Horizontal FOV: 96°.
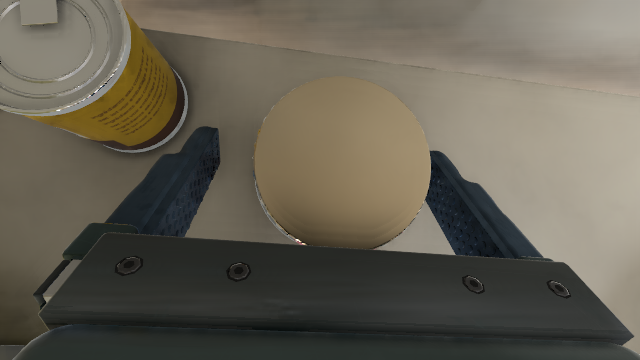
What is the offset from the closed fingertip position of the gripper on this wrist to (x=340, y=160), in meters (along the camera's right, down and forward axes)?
(0.006, 0.005, -0.043)

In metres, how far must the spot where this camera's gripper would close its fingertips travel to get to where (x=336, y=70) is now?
0.10

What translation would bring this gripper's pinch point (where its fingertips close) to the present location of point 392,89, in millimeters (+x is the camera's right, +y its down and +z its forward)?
(54, -57, 71)

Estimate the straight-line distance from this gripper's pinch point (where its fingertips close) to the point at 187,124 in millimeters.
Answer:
110

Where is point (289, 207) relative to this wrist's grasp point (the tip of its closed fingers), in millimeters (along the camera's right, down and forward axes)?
(-13, 23, -47)

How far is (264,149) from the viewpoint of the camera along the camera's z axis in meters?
0.11

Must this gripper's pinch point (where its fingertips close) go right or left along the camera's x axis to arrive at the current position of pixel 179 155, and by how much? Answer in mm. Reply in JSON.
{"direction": "left", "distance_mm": 57}

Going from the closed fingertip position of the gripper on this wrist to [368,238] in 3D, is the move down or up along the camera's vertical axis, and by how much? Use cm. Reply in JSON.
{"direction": "down", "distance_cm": 3.4}

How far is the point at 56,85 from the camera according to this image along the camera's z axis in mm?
123

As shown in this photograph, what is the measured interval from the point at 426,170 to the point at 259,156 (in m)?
0.06

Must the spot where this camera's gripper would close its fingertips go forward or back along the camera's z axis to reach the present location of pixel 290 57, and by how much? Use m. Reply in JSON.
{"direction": "forward", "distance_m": 0.064}

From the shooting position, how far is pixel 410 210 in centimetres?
11.0

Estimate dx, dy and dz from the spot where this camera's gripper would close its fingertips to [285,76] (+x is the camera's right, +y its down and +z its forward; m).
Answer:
(-0.027, -0.064, 0.062)

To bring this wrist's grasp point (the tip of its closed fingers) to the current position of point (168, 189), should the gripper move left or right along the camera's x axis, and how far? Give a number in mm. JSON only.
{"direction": "left", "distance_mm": 52}

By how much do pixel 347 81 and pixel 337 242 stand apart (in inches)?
2.43

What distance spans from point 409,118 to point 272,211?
0.06 meters

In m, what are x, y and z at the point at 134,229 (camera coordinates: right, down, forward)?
(-0.049, 0.013, 0.077)

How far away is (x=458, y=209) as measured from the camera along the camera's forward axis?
11.9cm

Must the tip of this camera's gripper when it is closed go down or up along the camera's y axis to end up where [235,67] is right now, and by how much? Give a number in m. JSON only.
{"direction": "up", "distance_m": 0.069}

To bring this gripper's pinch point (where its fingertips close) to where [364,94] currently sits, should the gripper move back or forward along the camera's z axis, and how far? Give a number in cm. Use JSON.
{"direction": "back", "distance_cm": 3.9}
